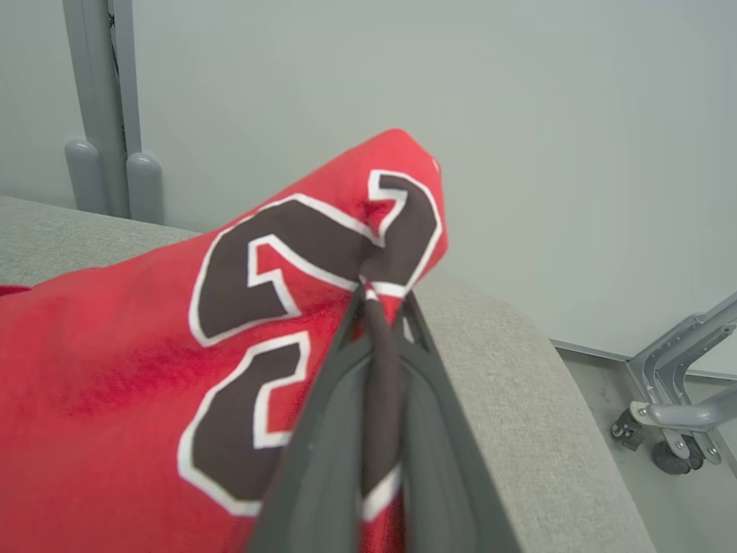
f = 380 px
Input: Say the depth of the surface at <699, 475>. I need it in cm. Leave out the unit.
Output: 66.9
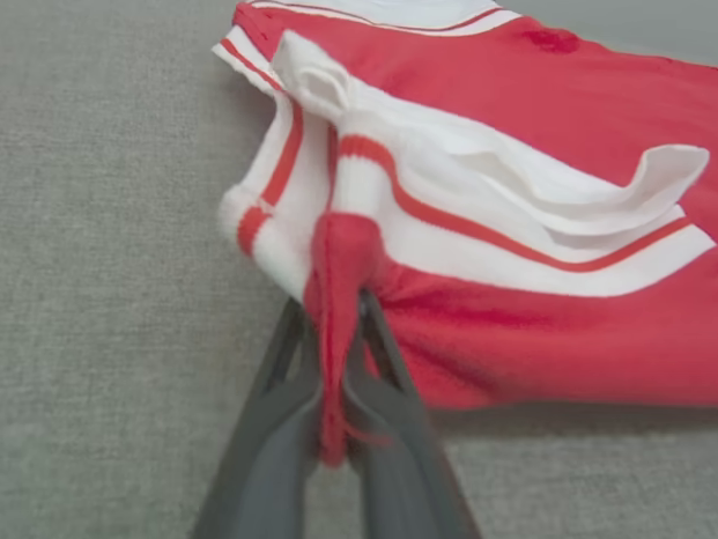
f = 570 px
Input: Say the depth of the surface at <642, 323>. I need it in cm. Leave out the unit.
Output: 15.8
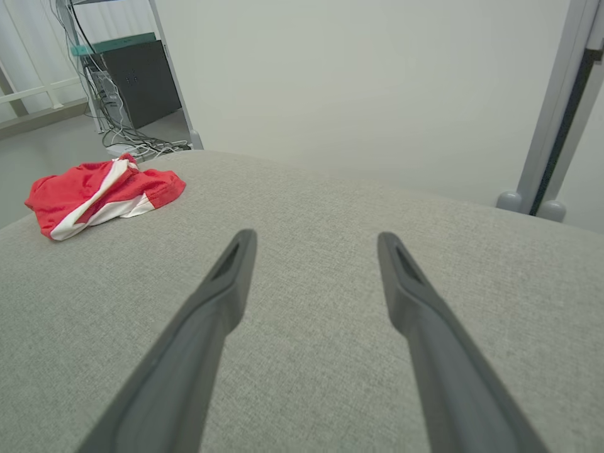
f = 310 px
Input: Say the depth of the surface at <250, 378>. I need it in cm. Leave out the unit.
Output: 19.3
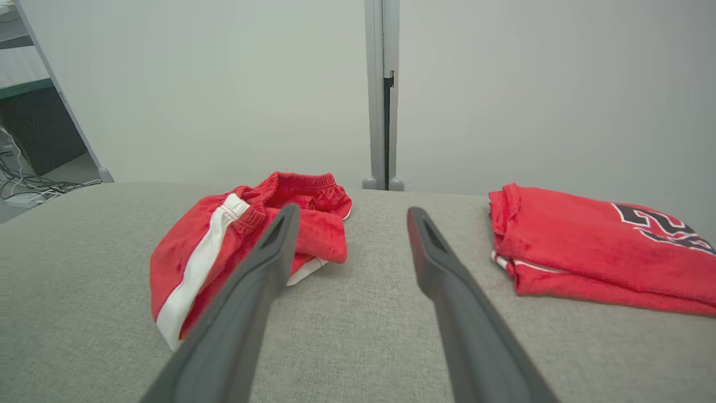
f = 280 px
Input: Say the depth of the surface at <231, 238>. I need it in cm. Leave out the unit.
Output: 20.7
